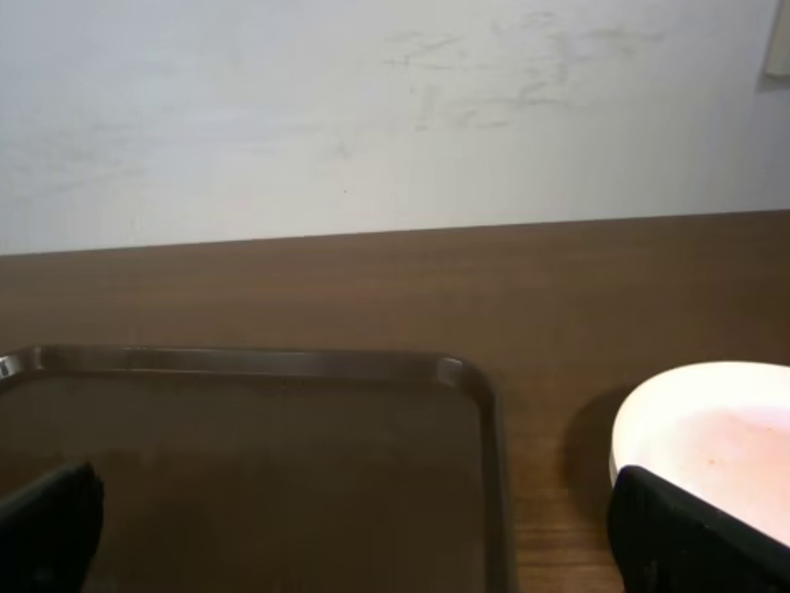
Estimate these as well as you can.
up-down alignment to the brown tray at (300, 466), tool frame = 15.9 cm down
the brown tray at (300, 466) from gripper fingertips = 24.2 cm
